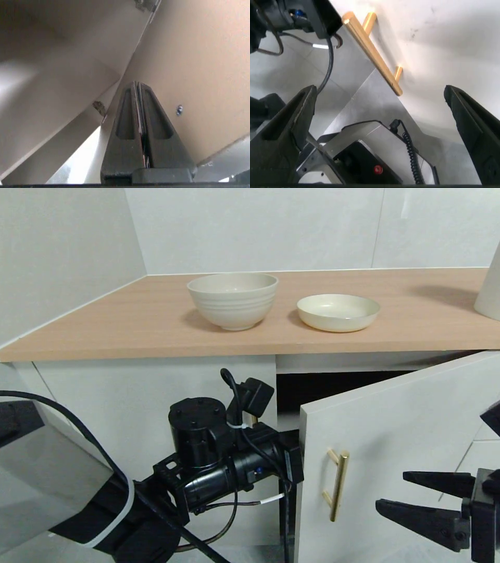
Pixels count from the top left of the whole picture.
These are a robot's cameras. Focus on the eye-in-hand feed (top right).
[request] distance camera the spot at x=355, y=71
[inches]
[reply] Approximately 34.6 in.
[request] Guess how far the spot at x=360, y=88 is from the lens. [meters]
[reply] 0.962 m.
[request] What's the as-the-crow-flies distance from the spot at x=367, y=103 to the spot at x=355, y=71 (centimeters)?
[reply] About 18.4 cm, straight-line.
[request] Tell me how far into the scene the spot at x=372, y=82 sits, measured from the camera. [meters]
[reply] About 0.964 m from the camera.
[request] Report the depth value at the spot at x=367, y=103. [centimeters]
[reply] Maybe 92.6 cm.
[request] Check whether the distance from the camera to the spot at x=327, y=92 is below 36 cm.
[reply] No.
